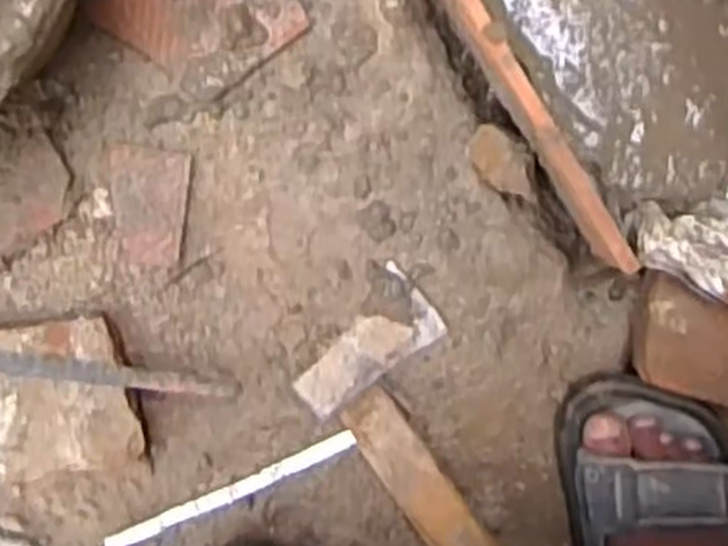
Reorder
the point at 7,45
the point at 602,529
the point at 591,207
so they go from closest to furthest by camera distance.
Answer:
the point at 7,45 → the point at 591,207 → the point at 602,529

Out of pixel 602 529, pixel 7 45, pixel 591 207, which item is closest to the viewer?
pixel 7 45

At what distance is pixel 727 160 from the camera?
568mm

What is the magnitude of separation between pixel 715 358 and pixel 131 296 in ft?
1.206

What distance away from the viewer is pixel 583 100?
1.853 ft

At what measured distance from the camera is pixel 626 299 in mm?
640

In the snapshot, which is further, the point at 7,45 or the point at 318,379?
the point at 318,379

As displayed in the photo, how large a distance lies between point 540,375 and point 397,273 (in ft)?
0.384

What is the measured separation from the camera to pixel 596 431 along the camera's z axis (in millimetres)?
616

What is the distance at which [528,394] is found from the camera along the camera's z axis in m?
0.639

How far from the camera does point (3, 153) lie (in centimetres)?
61.7

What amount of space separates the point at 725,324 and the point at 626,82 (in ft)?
0.522

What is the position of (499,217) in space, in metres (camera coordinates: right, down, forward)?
(0.088, -0.036, 0.625)

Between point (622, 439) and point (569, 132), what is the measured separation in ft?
0.664

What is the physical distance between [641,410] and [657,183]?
15.3 centimetres

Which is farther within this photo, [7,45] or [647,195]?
[647,195]

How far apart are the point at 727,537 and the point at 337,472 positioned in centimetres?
25.4

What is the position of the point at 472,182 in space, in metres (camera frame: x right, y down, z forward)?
(0.070, -0.059, 0.621)

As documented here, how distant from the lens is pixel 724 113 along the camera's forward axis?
56.5 centimetres

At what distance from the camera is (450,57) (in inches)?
25.12

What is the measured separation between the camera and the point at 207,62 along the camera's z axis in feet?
1.959

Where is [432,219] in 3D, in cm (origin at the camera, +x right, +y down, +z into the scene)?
(4.4, -3.4, 62.4)
